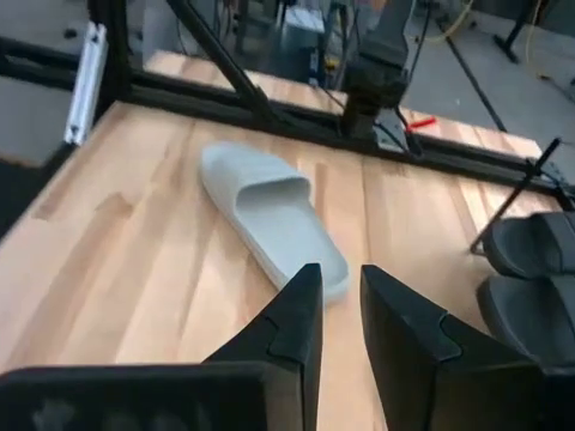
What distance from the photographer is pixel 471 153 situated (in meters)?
0.64

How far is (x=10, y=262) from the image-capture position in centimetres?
37.0

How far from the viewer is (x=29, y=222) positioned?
40.5 centimetres

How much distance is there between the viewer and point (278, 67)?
2189 millimetres

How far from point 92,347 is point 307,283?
304 mm

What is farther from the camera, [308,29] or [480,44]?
[480,44]

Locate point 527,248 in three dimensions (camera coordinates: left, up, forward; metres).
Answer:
(-0.259, -0.036, 0.403)

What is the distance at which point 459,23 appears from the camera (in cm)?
423.3

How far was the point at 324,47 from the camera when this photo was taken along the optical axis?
2355 mm

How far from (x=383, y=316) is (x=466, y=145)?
0.66 m

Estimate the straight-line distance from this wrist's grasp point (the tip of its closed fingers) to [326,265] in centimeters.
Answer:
30.1

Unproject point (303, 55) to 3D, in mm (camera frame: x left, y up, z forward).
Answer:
(-100, 958, 2327)

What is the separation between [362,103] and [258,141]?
162 mm

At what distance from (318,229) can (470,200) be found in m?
0.28

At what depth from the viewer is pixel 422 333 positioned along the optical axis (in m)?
0.07

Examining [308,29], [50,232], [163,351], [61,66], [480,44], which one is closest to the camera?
[163,351]

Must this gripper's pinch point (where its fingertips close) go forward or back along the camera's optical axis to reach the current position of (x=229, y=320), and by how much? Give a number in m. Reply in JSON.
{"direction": "forward", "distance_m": 0.262}

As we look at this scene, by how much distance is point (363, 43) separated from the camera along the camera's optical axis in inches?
19.72

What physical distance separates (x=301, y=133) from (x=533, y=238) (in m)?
0.34

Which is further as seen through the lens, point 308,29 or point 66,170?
point 308,29

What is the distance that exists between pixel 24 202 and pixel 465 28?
502.2cm

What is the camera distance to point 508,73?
3.56 m

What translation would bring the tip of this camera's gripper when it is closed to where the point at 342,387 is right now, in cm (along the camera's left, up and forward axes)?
(-3.1, -13.5, 23.6)

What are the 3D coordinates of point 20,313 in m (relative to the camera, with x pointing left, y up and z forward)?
(0.222, -0.082, 0.340)

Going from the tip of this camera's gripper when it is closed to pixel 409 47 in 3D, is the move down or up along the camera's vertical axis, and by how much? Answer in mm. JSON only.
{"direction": "up", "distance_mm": 238}

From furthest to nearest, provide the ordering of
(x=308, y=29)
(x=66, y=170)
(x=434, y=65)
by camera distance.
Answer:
(x=434, y=65)
(x=308, y=29)
(x=66, y=170)

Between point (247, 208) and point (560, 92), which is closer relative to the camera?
point (247, 208)
